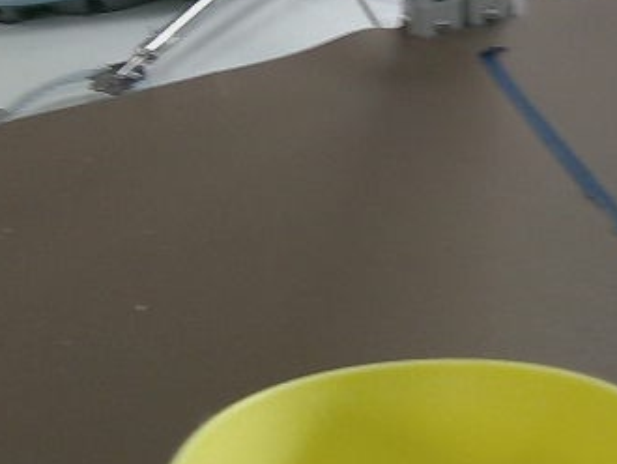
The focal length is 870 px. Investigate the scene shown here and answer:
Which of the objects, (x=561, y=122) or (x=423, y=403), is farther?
(x=561, y=122)

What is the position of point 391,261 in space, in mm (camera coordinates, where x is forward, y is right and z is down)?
(396, 38, 13)

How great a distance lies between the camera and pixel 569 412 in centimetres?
13.1

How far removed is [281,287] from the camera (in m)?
0.394

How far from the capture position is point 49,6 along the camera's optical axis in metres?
0.884

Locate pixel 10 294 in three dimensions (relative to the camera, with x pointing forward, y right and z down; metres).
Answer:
(0.418, -0.138, 0.028)

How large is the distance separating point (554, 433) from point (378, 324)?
0.234 m

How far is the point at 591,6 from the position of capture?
1.813ft

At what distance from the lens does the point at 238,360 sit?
36.5cm

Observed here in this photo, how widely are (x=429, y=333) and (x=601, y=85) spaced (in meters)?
0.210

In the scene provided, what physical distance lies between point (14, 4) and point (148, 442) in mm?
660

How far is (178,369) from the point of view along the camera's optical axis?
1.198 ft

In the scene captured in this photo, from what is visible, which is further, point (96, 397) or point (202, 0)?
point (202, 0)

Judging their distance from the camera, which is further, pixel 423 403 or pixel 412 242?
pixel 412 242

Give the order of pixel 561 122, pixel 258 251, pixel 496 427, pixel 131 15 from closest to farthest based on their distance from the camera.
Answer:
1. pixel 496 427
2. pixel 258 251
3. pixel 561 122
4. pixel 131 15

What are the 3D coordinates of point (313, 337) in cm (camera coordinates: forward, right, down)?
(36.7, 0.2, 4.4)

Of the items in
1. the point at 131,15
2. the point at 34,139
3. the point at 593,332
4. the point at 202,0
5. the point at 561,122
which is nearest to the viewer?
the point at 593,332

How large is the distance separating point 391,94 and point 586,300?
0.193 metres

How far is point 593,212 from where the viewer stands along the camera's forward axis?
400mm

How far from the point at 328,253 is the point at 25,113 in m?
0.447

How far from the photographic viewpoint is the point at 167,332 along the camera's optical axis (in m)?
0.384

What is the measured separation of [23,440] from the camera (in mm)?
350

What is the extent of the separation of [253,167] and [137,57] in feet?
1.139
